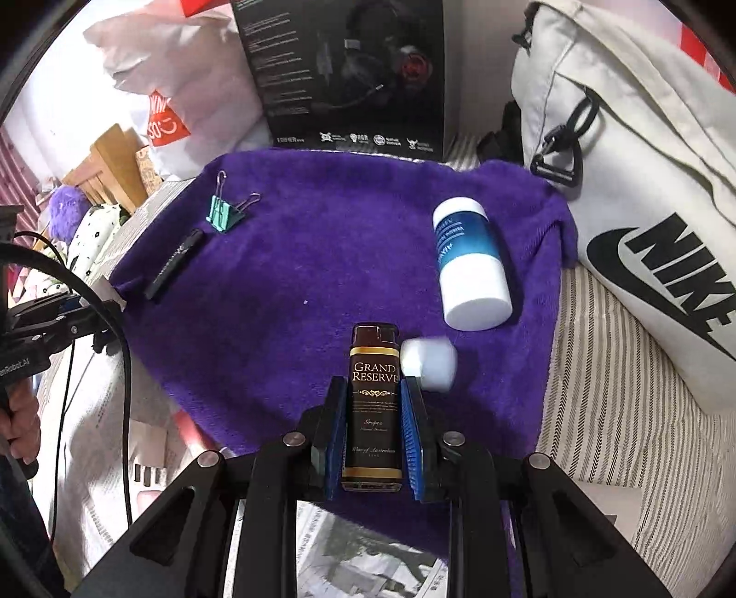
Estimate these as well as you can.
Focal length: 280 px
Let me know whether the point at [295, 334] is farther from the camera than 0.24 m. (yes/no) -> No
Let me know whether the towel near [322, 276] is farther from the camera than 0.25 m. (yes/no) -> No
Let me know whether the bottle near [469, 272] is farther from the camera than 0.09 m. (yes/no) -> Yes
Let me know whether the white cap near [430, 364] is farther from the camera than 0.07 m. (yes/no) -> Yes
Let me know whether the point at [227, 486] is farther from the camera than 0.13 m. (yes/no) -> No
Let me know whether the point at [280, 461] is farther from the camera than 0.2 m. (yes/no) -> No
